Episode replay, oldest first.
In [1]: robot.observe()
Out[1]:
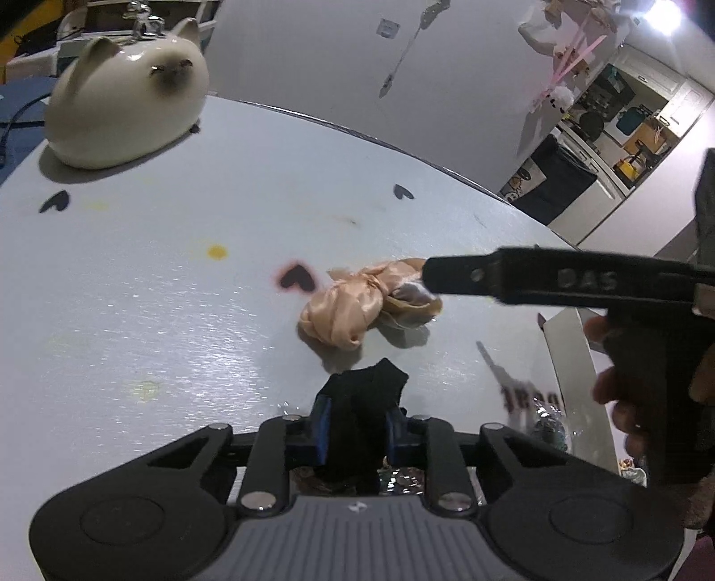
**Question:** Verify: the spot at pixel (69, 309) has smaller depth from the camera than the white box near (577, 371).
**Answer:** Yes.

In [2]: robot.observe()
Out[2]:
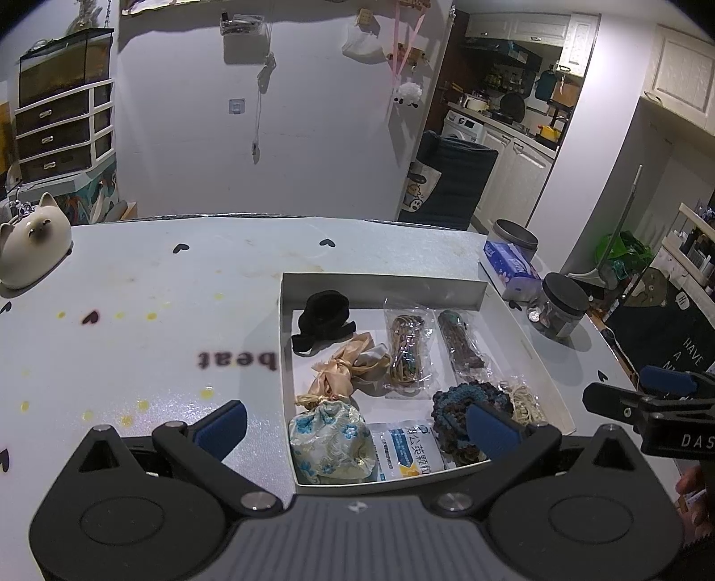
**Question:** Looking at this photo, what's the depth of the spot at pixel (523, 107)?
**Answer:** Roughly 224.2 centimeters.

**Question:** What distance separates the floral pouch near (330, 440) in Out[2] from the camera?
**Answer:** Roughly 26.9 centimeters.

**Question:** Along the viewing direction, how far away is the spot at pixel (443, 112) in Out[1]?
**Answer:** Roughly 89.4 centimeters.

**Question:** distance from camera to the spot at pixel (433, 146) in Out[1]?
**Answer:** Roughly 100.3 centimeters.

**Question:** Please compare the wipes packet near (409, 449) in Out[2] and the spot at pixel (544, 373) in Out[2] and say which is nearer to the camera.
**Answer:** The wipes packet near (409, 449) in Out[2].

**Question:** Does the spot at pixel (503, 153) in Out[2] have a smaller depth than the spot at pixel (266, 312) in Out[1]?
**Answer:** No.

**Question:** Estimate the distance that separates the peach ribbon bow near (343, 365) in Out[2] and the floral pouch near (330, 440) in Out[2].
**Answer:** Roughly 10.4 centimeters.

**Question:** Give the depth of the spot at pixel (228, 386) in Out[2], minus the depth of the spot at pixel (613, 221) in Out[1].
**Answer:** -121.0 centimeters.

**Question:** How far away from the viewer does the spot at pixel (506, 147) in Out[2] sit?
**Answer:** Roughly 202.3 centimeters.

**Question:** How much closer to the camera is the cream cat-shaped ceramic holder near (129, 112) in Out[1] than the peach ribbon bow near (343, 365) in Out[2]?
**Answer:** 17.8 centimeters.

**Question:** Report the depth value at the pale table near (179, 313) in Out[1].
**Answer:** Roughly 18.5 centimeters.

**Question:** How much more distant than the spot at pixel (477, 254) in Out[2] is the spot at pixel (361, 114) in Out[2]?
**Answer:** Roughly 35.2 centimeters.

